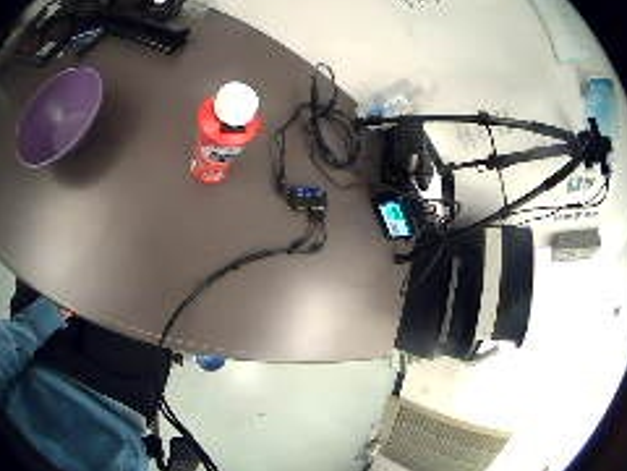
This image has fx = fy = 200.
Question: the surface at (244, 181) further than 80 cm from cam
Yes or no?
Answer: No.

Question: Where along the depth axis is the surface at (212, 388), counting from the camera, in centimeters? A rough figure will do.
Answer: Approx. 98 cm.

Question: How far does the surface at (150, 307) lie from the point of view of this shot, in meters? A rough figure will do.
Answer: Approx. 0.22 m.

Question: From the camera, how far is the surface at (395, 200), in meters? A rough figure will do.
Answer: Approx. 0.47 m.

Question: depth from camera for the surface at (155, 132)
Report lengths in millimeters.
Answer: Approx. 235 mm.

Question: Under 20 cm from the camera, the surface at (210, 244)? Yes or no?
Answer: No.

